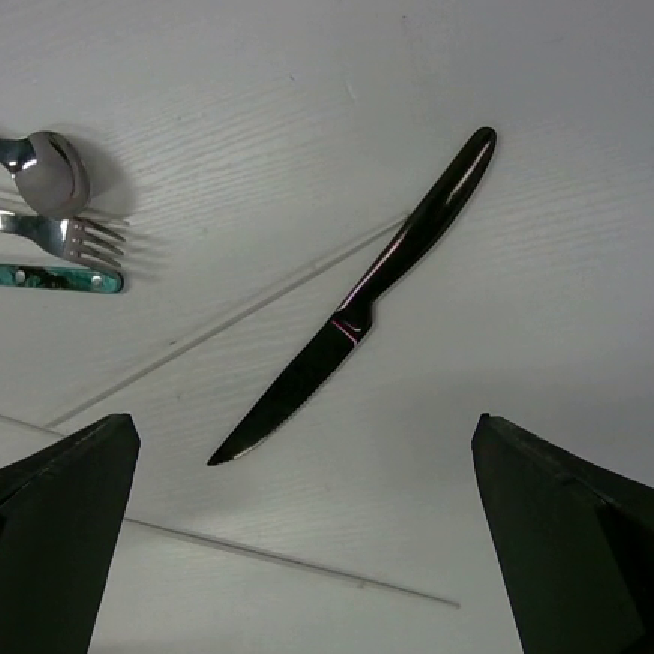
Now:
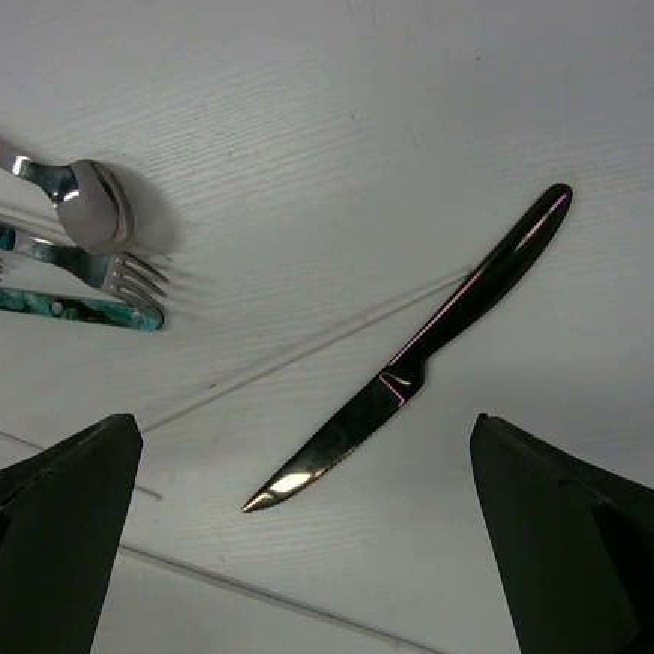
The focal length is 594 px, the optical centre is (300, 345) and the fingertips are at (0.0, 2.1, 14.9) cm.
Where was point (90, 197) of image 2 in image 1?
[47, 164]
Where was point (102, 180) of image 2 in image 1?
[60, 150]
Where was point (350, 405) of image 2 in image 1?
[305, 352]
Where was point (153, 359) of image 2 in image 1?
[115, 321]
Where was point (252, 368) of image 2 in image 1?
[210, 323]
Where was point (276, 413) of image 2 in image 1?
[236, 365]
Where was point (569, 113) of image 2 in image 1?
[489, 63]
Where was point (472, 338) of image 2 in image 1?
[416, 278]
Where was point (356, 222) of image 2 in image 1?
[300, 176]
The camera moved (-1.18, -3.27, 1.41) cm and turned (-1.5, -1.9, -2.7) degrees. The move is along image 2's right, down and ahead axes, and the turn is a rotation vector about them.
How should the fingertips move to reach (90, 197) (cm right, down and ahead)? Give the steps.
Match in image 1: (47, 164)
Lens distortion: small
With the camera's turn undone = (47, 164) rotated by (1.5, 1.9, 2.7) degrees = (77, 138)
Disparity in y = 138 - 197 = -59 px
Pixels from centre = 138 - 345 = -207 px
Depth = (focal length * move down - pixels from centre * move ahead) / disparity = (594 * (-3.27) - (-207) * 1.41) / (-59) = (-1942.38 - (-291.87)) / (-59) = -1650.51 / (-59) = 28.0 cm
Right of the camera = (x - centre x) * depth / focal length = (90 - 300) * 28.0 / 594 = -9.9 cm
Down from the camera = (y - centre y) * depth / focal length = (197 - 345) * 28.0 / 594 = -7.0 cm
Offset = (right, down, depth) - fingertips = (-9.9, -7.0, 28.0) - (0.0, 2.1, 14.9) = (-9.9, -9.1, 13.1) cm
Between the fingers? no
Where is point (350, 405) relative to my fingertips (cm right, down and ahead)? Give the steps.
Match in image 1: (305, 352)
Lens distortion: small
With the camera's turn undone = (305, 352) rotated by (1.5, 1.9, 2.7) degrees = (325, 337)
Disparity in y = 337 - 405 = -68 px
Pixels from centre = 337 - 345 = -8 px
Depth = (focal length * move down - pixels from centre * move ahead) / disparity = (594 * (-3.27) - (-8) * 1.41) / (-68) = (-1942.38 - (-11.28)) / (-68) = -1931.1 / (-68) = 28.4 cm
Right of the camera = (x - centre x) * depth / focal length = (350 - 300) * 28.4 / 594 = 2.4 cm
Down from the camera = (y - centre y) * depth / focal length = (405 - 345) * 28.4 / 594 = 2.9 cm
Offset = (right, down, depth) - fingertips = (2.4, 2.9, 28.4) - (0.0, 2.1, 14.9) = (2.4, 0.8, 13.5) cm
Between the fingers? no
